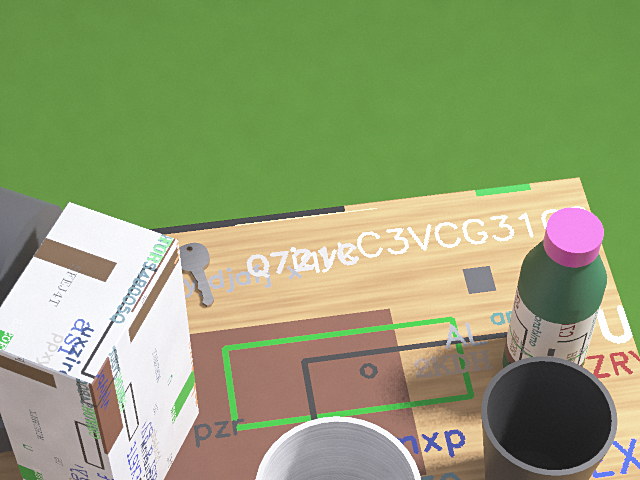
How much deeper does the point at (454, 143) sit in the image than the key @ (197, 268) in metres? 1.122 metres
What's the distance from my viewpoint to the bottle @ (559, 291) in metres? 0.784 metres
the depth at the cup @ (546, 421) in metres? 0.818 metres
